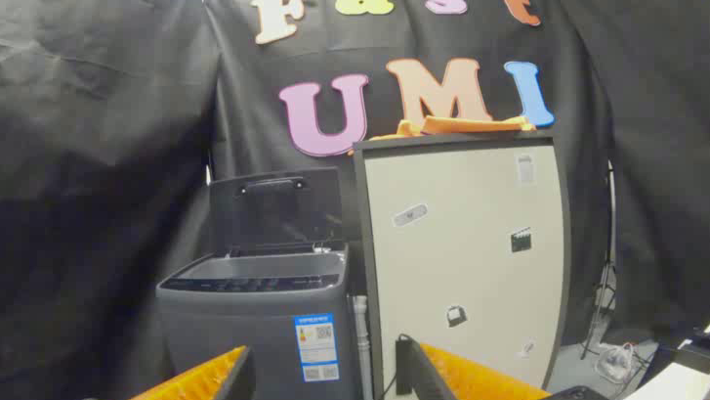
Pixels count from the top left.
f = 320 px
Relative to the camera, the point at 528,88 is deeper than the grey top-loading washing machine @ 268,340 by 51.6 centimeters.
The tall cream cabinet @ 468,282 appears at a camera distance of 48.4 centimeters.
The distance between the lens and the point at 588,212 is 98.9 centimeters.
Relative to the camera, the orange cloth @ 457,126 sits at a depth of 47.7 centimeters.
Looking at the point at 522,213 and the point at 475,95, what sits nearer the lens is the point at 522,213.
